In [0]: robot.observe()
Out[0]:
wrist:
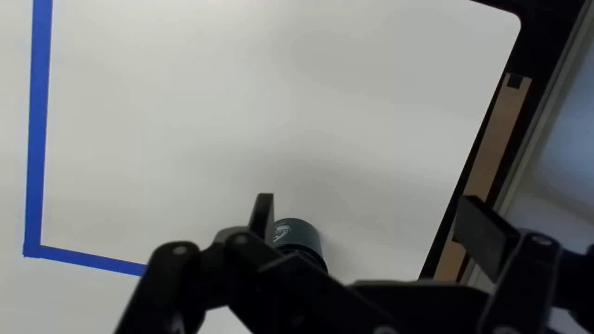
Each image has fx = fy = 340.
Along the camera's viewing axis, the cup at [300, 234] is 48.1 centimetres out.
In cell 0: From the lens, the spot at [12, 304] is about 57.6 centimetres away.
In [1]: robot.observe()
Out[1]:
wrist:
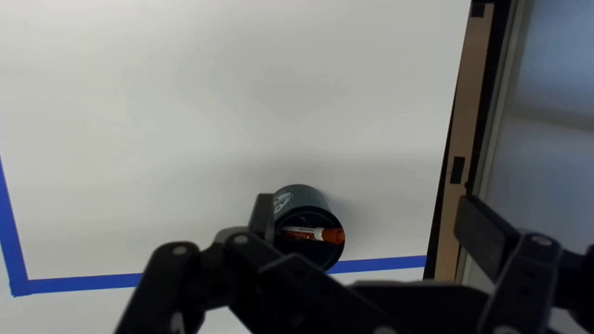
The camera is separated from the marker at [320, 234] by 43.0 centimetres.
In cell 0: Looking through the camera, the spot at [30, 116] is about 47.9 centimetres away.
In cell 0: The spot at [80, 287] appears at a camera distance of 56.8 centimetres.
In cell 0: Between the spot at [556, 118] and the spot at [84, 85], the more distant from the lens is the spot at [556, 118].
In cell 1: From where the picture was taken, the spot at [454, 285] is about 9.7 centimetres away.
